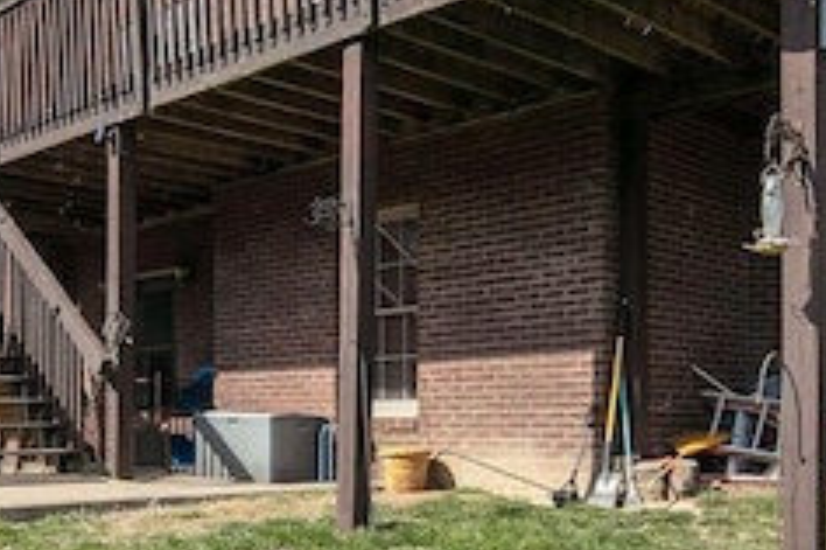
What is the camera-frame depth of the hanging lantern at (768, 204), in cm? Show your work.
Opposite edges: (780, 166), (764, 255)
Actual span parallel to the image plane ≈ 36.1 cm
Apparent span = sqrt((780 - 764)^2 + (255 - 166)^2) = 90 px
Focal length ≈ 1410 px
Distance = focal length * actual span / apparent span = 1410 * 36.1 / 90 = 565.6 cm
